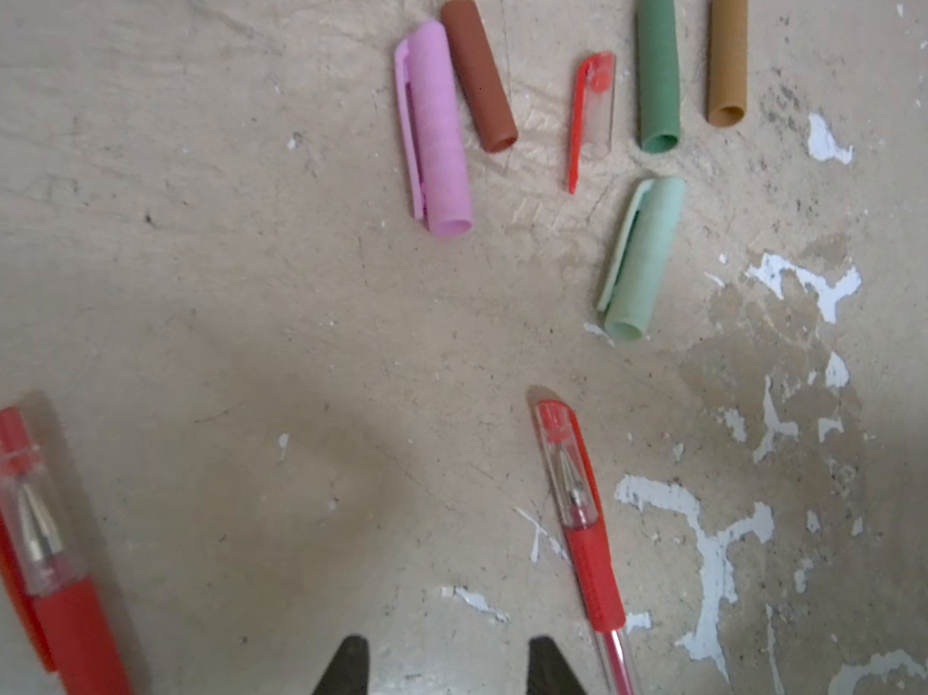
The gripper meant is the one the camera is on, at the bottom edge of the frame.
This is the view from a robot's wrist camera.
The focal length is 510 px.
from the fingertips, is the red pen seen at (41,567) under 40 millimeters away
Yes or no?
No.
